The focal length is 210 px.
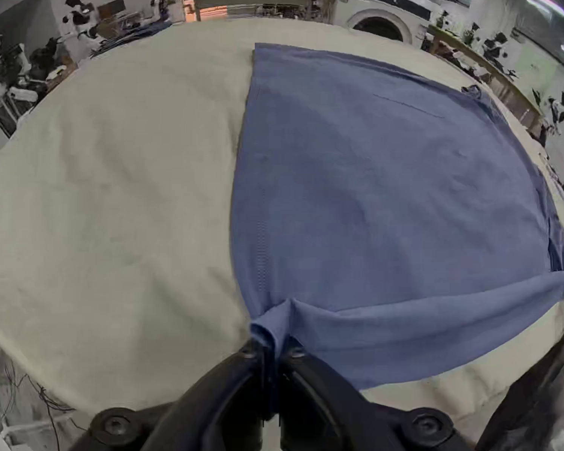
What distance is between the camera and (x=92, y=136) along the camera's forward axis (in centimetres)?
17.0

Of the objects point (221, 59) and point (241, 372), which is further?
point (221, 59)

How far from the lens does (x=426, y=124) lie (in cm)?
24.8

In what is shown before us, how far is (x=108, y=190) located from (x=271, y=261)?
0.15 meters

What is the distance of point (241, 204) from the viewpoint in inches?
6.93

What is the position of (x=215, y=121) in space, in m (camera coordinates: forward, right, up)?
(0.179, -0.060, 0.099)

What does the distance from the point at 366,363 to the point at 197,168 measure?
208 millimetres

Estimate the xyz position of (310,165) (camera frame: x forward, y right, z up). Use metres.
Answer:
(0.193, 0.027, 0.056)

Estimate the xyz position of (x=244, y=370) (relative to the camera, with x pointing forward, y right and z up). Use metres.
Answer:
(0.089, -0.018, -0.072)

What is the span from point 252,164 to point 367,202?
110 mm

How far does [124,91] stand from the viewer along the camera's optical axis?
219 millimetres

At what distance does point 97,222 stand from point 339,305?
0.20 meters

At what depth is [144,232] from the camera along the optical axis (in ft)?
0.43

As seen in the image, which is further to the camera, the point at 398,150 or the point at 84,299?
the point at 398,150

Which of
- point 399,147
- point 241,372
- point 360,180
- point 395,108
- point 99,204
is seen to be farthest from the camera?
point 395,108

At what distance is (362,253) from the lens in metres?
0.17

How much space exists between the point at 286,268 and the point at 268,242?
0.02 meters

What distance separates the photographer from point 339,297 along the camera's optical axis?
0.500 feet

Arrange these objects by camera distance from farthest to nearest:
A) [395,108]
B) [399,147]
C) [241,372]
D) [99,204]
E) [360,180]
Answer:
[395,108] → [399,147] → [360,180] → [99,204] → [241,372]

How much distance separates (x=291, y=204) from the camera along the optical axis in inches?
7.04

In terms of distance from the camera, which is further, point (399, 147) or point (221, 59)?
point (221, 59)

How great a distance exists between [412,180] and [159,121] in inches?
10.55

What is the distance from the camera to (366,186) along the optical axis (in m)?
0.19
